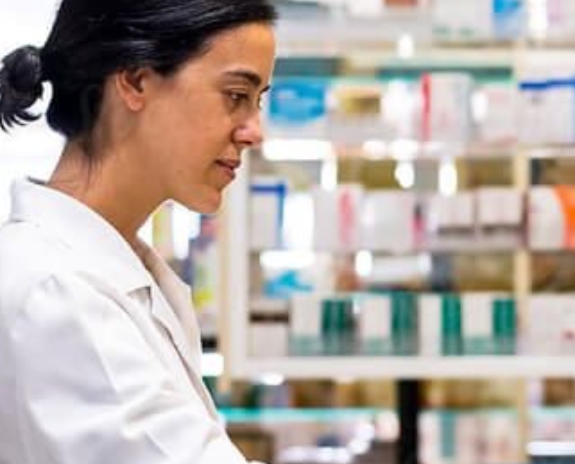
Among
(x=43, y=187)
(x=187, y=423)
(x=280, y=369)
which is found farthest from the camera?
(x=280, y=369)

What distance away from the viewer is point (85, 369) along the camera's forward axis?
5.05 ft

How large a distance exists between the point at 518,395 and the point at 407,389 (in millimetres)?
585

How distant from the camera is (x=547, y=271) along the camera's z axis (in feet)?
14.8

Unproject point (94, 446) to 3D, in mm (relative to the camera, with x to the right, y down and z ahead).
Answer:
(-175, 195, 1520)

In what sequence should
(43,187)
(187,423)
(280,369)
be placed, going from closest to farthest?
(187,423)
(43,187)
(280,369)

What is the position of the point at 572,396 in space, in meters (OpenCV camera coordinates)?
(0.80, 0.46, 4.67)

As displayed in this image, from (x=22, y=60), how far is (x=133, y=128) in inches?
7.6

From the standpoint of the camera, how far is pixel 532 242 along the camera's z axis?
14.8 feet

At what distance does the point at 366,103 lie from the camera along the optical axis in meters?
4.54

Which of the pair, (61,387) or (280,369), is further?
(280,369)

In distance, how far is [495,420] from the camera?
513cm

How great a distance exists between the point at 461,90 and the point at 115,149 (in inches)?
110

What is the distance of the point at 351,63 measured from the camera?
14.9ft

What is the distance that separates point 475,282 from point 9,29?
2241 millimetres

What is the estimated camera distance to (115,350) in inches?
60.8

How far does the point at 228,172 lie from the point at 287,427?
9.72 ft

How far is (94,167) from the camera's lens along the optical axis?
1821 mm

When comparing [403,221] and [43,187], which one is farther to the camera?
[403,221]

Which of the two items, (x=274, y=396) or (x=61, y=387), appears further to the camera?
(x=274, y=396)

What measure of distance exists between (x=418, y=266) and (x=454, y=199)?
0.20 metres

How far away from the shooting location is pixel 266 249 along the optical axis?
4.57 m

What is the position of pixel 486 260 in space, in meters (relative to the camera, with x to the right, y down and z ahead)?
(0.54, 0.08, 4.53)
